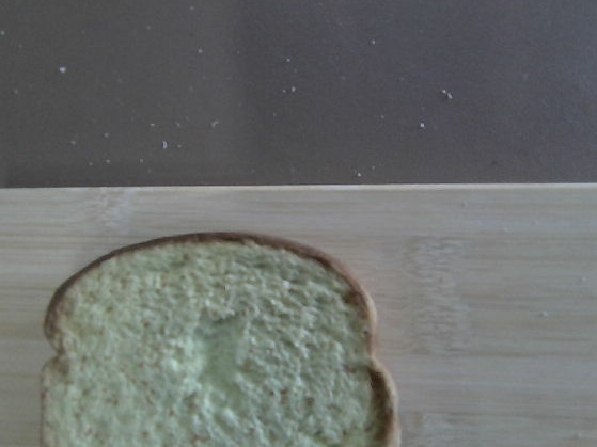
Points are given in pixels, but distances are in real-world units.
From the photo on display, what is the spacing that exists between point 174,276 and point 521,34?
0.146 metres

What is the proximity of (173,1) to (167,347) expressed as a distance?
128 millimetres

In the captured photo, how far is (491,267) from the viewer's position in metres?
0.155

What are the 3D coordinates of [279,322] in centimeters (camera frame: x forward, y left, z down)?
(15.6, 0.6, 3.1)

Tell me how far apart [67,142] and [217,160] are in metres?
0.060

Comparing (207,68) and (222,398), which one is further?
(207,68)

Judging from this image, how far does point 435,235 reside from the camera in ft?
0.516

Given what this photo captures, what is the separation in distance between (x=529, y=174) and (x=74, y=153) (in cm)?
17.0

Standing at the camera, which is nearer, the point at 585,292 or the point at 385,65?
the point at 585,292

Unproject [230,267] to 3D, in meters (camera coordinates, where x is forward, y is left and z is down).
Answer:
(0.159, 0.022, 0.014)

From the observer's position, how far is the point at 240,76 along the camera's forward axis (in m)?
0.186

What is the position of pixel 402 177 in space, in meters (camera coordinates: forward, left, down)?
(0.178, -0.037, -0.017)

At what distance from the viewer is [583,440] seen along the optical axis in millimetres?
151

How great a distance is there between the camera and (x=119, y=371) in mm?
160

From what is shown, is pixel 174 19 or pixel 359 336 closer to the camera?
pixel 359 336

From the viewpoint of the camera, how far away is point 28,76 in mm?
196

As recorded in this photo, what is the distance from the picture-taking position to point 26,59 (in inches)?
7.74

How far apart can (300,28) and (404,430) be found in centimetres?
14.5

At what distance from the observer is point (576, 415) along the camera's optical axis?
0.151 meters

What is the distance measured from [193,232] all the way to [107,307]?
0.037 meters

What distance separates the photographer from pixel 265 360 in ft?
0.509
